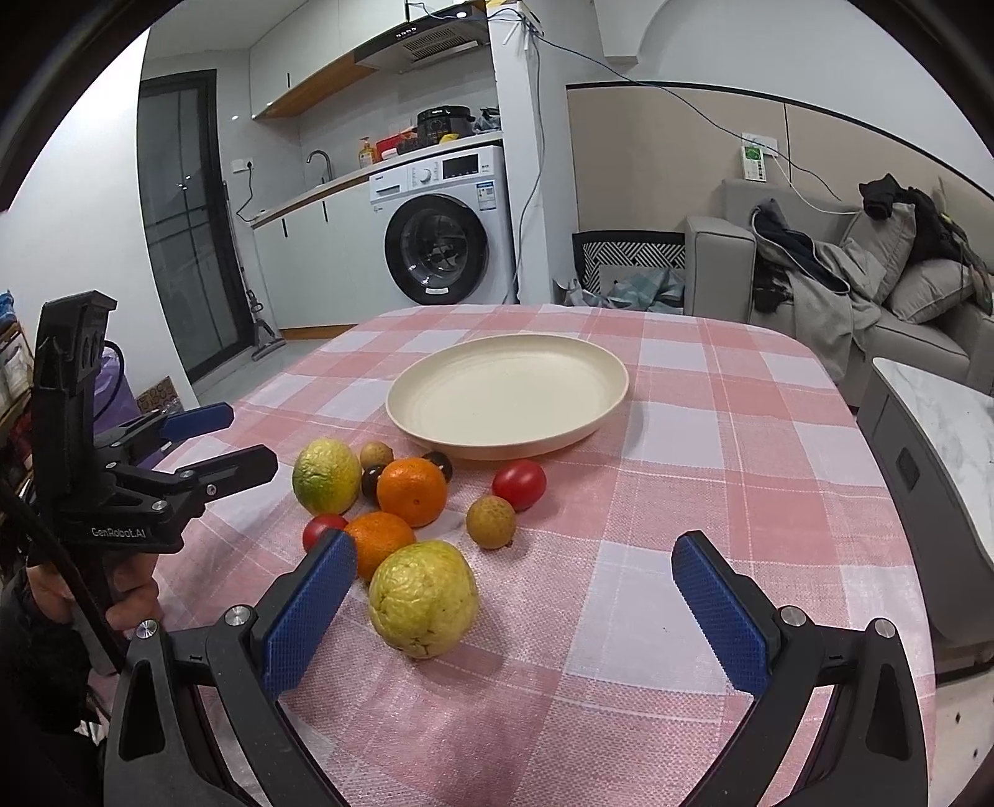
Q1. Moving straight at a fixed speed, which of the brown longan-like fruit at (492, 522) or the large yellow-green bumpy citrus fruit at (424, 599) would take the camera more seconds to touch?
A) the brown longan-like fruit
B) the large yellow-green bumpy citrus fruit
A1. A

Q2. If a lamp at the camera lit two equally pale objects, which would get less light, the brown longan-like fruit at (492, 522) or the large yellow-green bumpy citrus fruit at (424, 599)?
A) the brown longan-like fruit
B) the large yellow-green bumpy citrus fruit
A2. A

